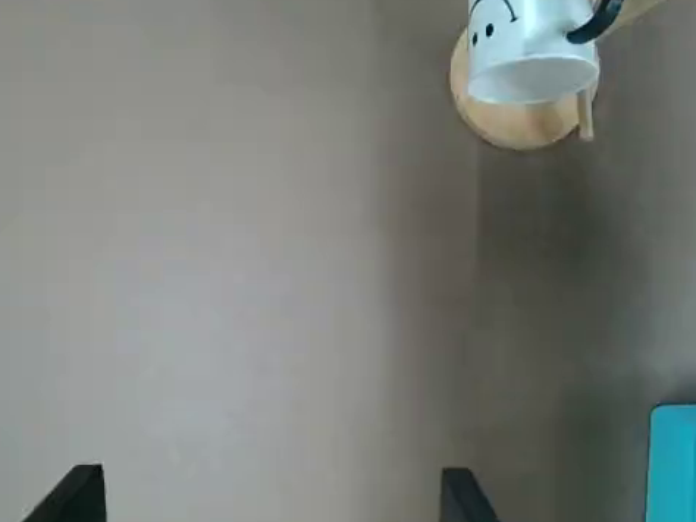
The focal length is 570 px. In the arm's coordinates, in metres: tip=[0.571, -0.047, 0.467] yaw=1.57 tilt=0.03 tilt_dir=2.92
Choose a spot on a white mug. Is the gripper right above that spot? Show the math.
White mug: at (530, 40)
Spot straight below the gripper: (303, 295)
Gap right in the image ≈ 0.157 m
Gap up in the image ≈ 0.195 m
Image right, in the arm's axes = (cos(yaw), sin(yaw)) = (cos(1.57), sin(1.57)) = (0.001, 1.000)
Image up, in the arm's axes = (-sin(yaw), cos(yaw)) = (-1.000, 0.001)
Move = gap right · image right + gap up · image up = 0.157 · (0.001, 1.000) + 0.195 · (-1.000, 0.001) = (-0.195, 0.157) m
New position = tip + move = (0.571, -0.047) + (-0.195, 0.157) = (0.376, 0.110) m
Distance to move = √((-0.195)² + 0.157²) = 0.250 m
Lined up (within 0.02 m)? 0.250 ≥ 0.02, so no
